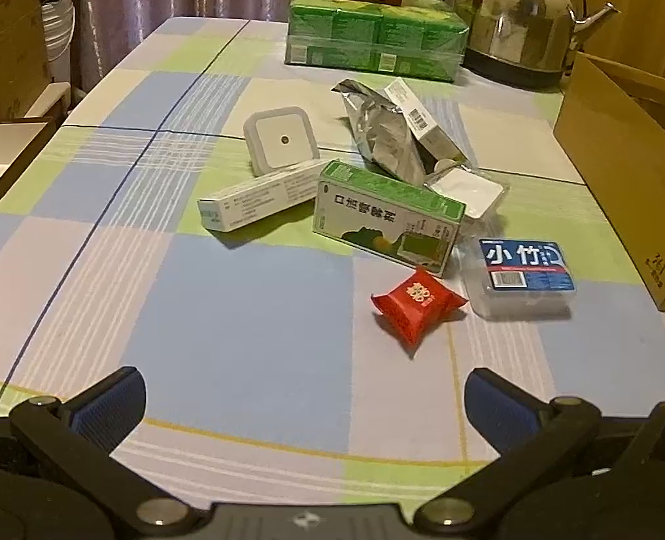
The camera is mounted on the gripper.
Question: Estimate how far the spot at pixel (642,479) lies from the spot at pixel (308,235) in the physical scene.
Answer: about 13.8 in

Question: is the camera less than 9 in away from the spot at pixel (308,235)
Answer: no

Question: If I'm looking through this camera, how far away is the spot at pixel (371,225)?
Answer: about 14.8 in

